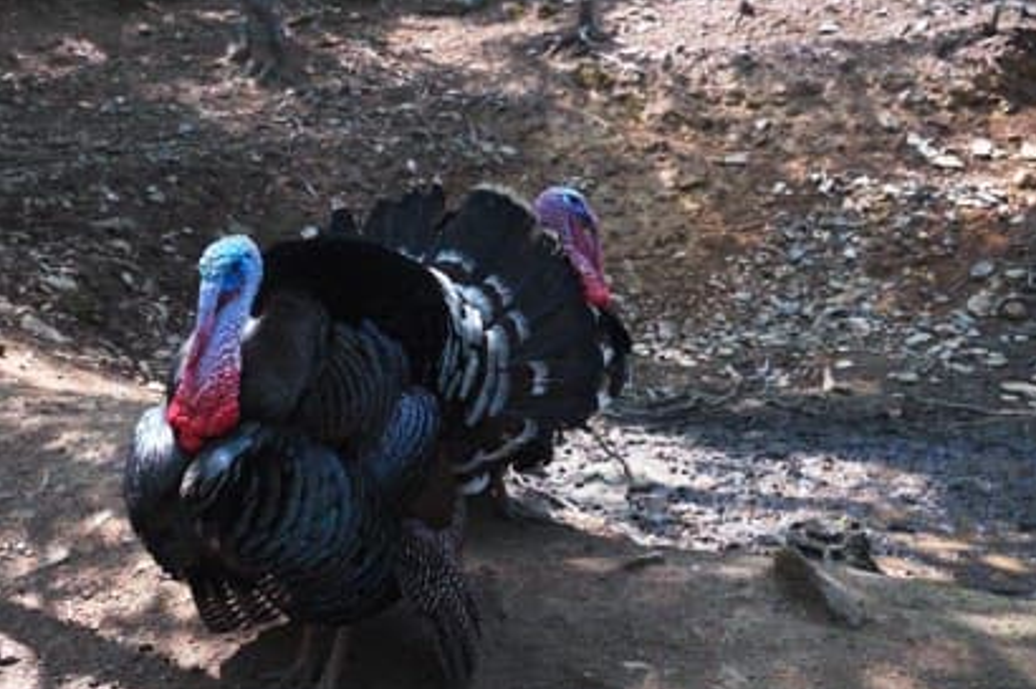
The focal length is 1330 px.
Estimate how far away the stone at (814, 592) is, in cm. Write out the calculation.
Edges: (772, 557), (867, 620)
True size ≈ 36.7 cm
Apparent size = √((867 - 772)² + (620 - 557)²) = 114 px
Depth = focal length · true size / apparent size = 1330 · 36.7 / 114 = 428.2 cm
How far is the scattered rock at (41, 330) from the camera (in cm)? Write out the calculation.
Edges: (19, 316), (67, 342)
True size ≈ 31.0 cm
Apparent size = √((67 - 19)² + (342 - 316)²) = 55 px
Depth = focal length · true size / apparent size = 1330 · 31.0 / 55 = 749.6 cm
